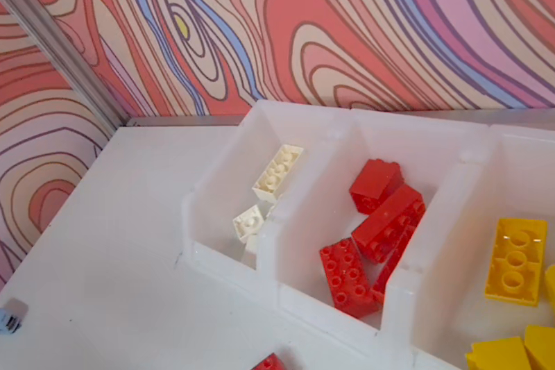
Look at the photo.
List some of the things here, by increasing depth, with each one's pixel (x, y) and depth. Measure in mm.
- yellow toy brick: [515, 271]; 330 mm
- red toy brick: [376, 237]; 397 mm
- red toy brick: [348, 283]; 397 mm
- red toy brick: [378, 178]; 432 mm
- white toy brick: [248, 224]; 513 mm
- white toy brick: [268, 187]; 526 mm

